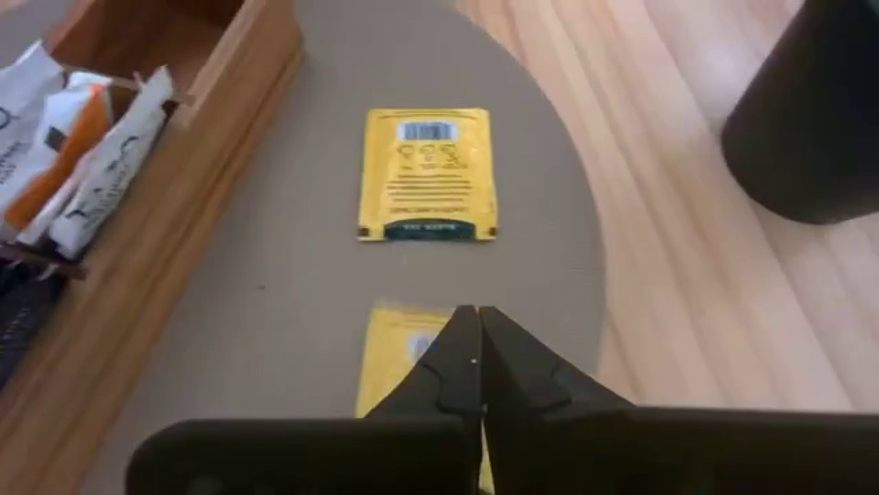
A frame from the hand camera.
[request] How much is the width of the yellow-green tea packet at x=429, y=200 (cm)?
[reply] approximately 6.4 cm
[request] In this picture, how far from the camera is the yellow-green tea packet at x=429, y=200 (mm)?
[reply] approximately 213 mm
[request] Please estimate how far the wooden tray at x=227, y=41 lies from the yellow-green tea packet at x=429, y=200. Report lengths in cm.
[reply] approximately 10.9 cm
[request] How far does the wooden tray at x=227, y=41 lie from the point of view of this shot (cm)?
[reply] approximately 18.5 cm
